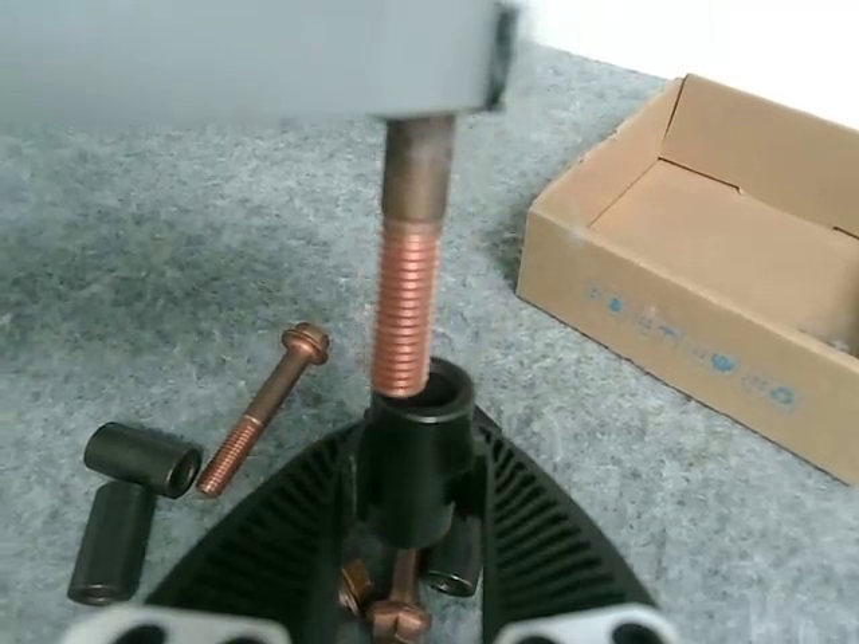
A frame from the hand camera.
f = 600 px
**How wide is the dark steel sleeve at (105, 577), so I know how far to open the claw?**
Something like 0.8 in.

